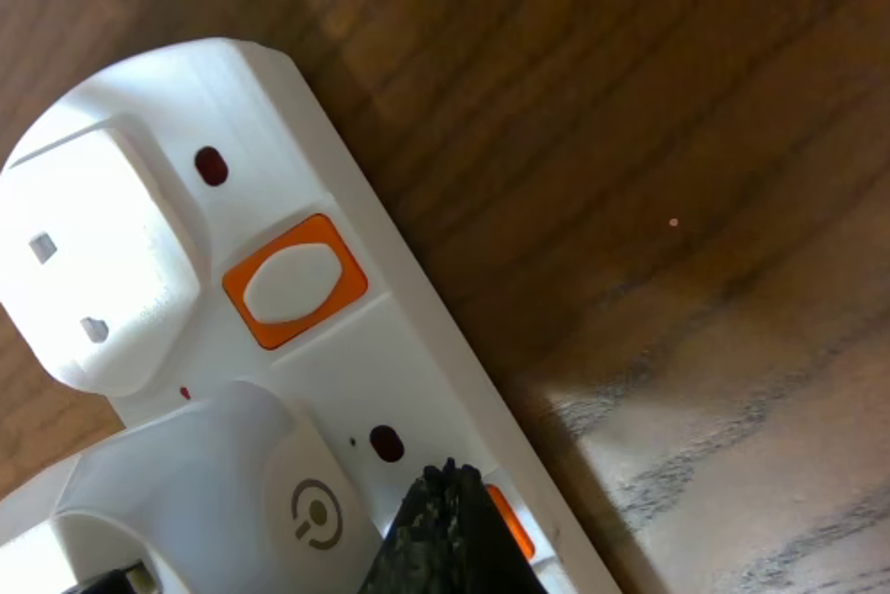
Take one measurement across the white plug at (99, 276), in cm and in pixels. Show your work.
True size ≈ 4.6 cm
Endpoints: (24, 158), (157, 366)
Size in the image = √((157 - 24)² + (366 - 158)²) = 247 px
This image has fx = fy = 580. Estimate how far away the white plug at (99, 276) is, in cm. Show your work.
Distance = focal length · true size / size in the image = 580 · 4.6 / 247 = 10.8 cm
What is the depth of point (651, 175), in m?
0.097
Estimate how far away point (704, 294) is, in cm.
9.9
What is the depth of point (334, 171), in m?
0.103
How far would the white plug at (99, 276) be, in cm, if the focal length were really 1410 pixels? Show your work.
Distance = focal length · true size / size in the image = 1410 · 4.6 / 247 = 26.3 cm
